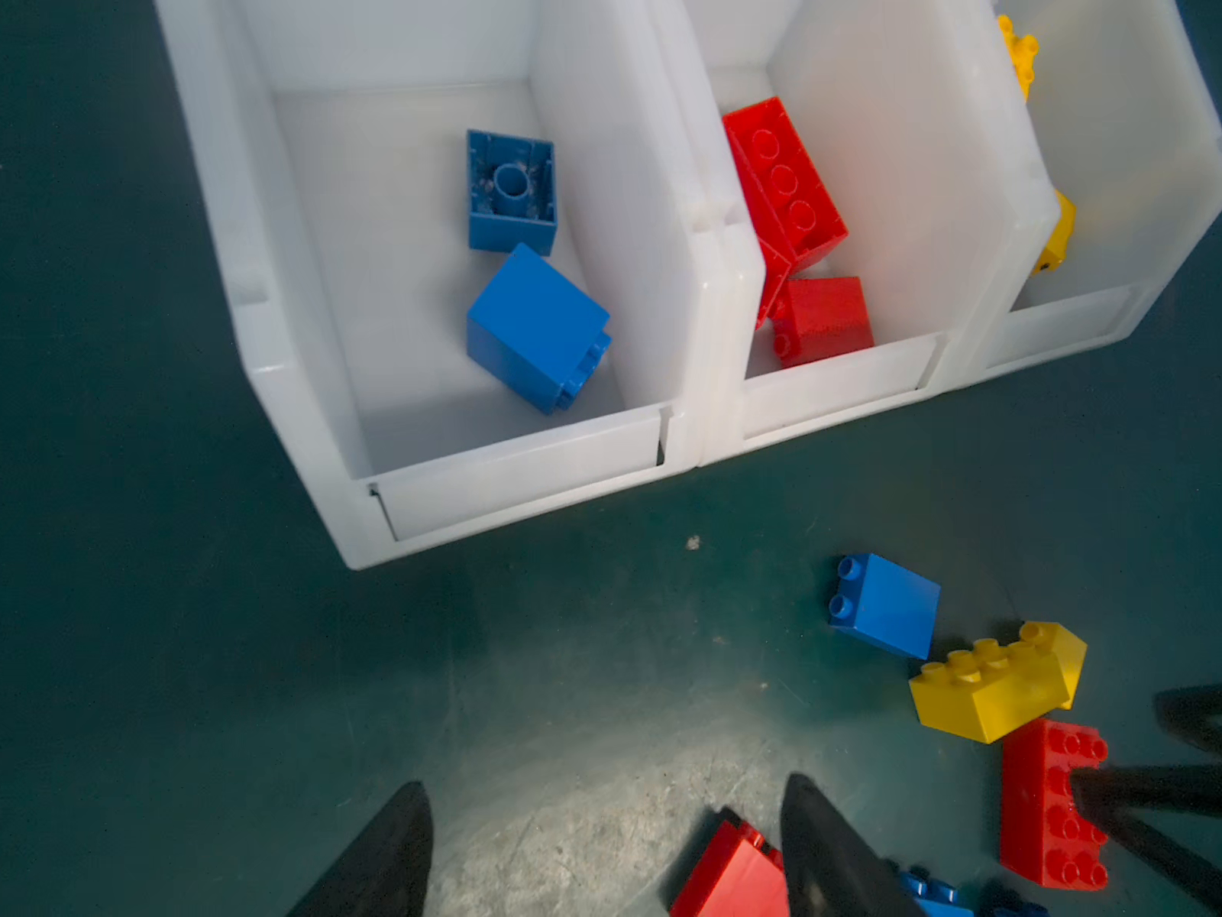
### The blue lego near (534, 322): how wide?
44 mm.

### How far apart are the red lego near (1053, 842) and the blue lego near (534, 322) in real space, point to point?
295 mm.

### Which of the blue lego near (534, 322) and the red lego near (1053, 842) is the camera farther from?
The red lego.

